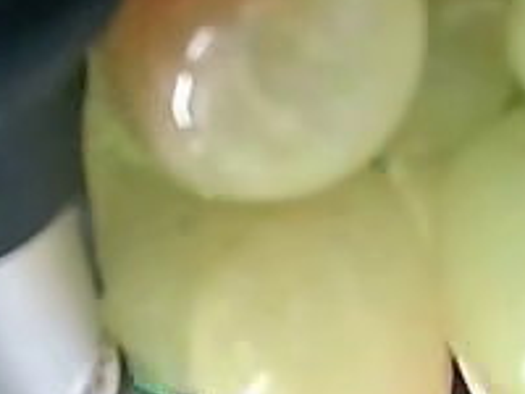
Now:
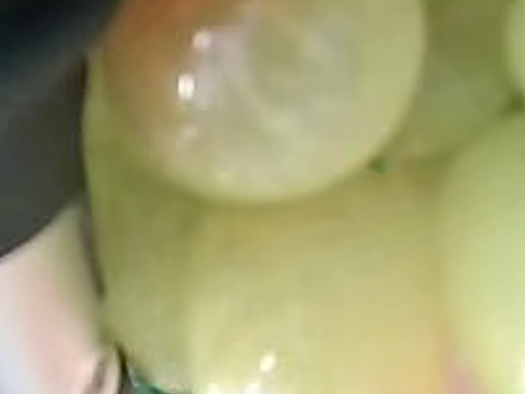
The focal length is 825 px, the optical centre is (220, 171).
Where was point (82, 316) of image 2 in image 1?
on the gripper
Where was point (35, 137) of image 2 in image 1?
on the gripper
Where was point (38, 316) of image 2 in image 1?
on the gripper
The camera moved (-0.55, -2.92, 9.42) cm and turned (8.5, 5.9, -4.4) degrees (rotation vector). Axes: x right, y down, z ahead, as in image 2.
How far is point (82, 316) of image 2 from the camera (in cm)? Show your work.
In image 1: it moves with the camera, so can't triangulate
Depth ≈ 8.2 cm
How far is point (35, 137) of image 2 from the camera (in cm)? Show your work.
In image 1: it moves with the camera, so can't triangulate
Depth ≈ 6.6 cm
